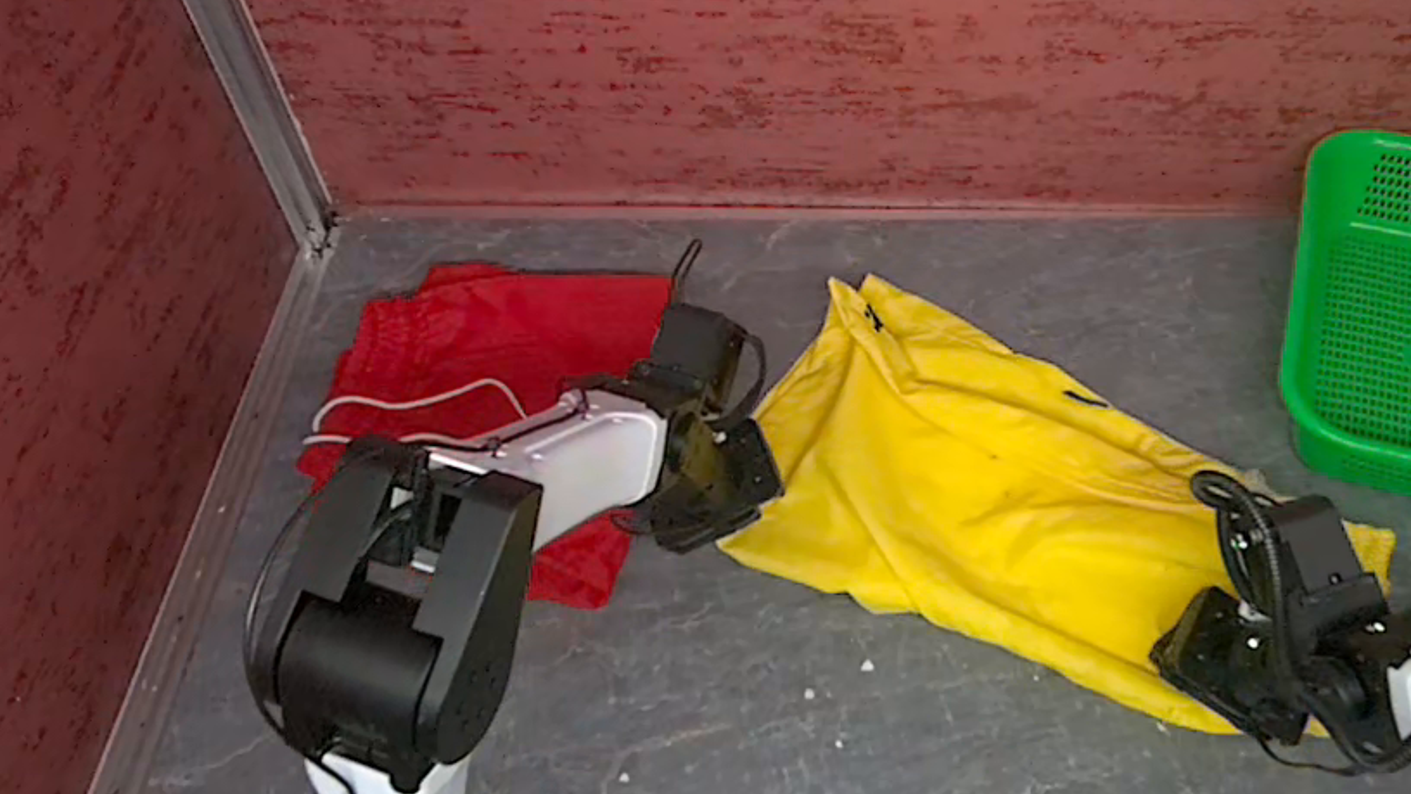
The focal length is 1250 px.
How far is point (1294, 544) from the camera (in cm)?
72.7
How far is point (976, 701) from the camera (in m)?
0.924
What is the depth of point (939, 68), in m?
1.133
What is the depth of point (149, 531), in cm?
100.6
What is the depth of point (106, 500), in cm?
93.3
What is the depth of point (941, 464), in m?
1.033
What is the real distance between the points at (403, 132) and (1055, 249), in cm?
63.8
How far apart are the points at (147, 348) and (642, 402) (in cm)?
50.6
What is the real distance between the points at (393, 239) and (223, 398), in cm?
21.2
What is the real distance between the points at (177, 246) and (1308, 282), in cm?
95.2
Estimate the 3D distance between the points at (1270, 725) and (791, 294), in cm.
57.2
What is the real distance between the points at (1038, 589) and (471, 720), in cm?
52.0
